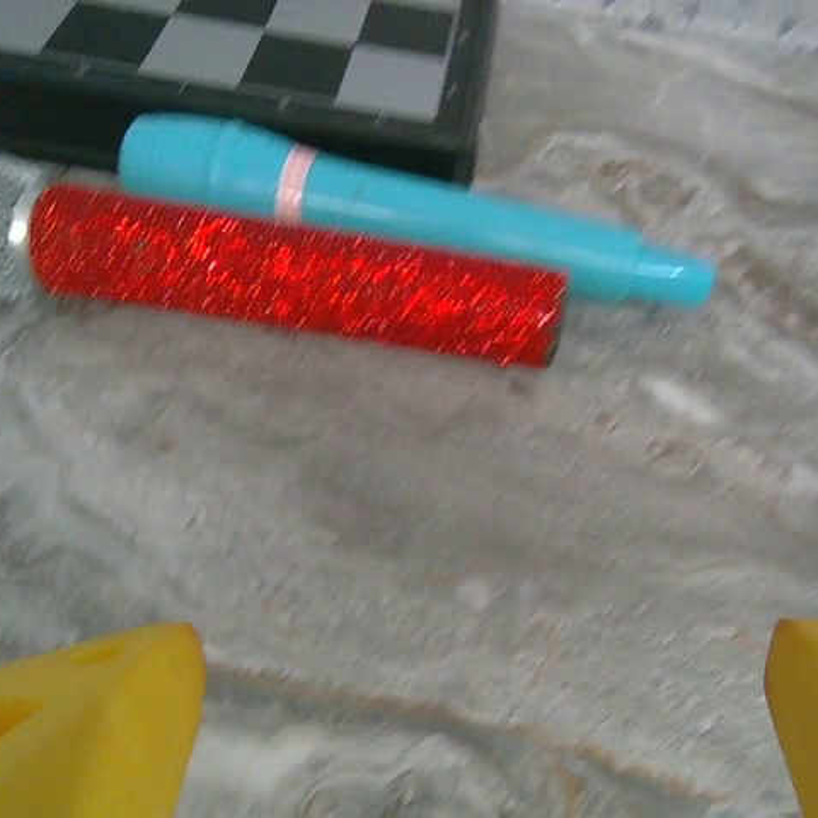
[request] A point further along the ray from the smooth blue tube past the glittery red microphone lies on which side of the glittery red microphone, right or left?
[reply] Left.
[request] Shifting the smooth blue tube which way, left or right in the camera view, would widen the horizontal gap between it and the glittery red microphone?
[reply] Right.
